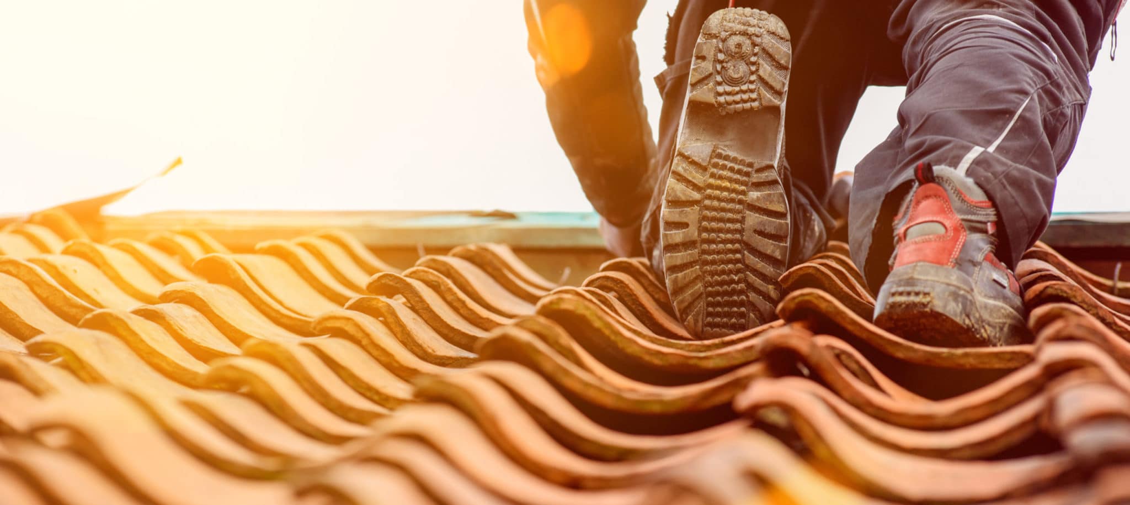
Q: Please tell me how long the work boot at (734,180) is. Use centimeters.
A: About 29.4 cm.
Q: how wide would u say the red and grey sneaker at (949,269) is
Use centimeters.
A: About 9.4 cm.
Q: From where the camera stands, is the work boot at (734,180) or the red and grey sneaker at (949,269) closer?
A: The red and grey sneaker.
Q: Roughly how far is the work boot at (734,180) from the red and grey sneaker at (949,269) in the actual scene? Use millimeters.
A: About 249 mm.
